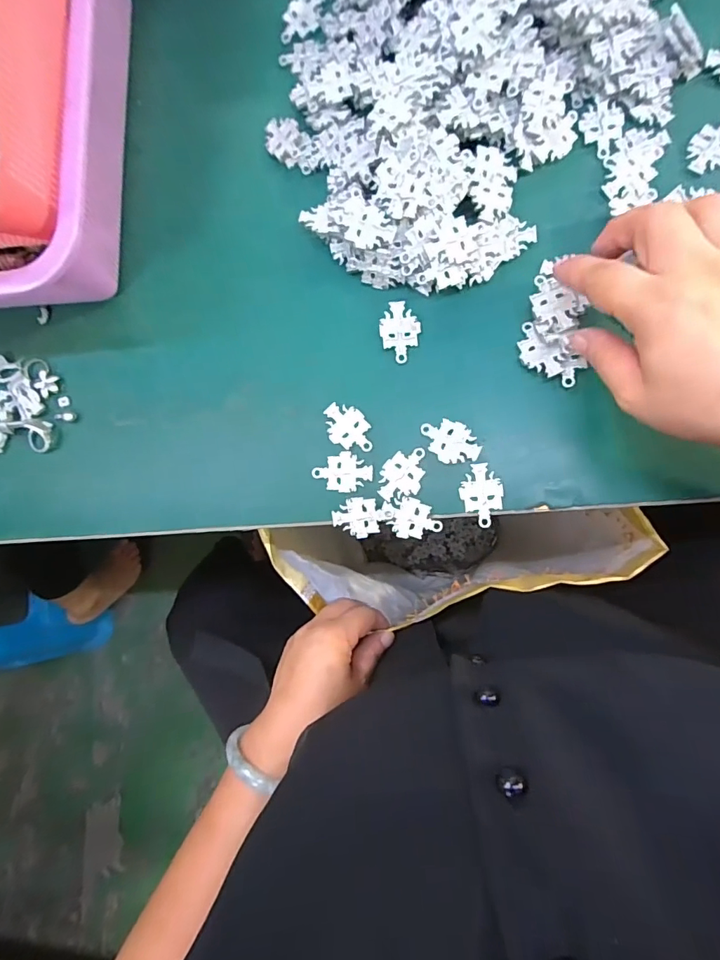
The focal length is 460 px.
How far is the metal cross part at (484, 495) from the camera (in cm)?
27.8
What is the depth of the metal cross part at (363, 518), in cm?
28.8
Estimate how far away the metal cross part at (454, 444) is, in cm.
28.4
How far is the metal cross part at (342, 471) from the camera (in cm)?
29.3
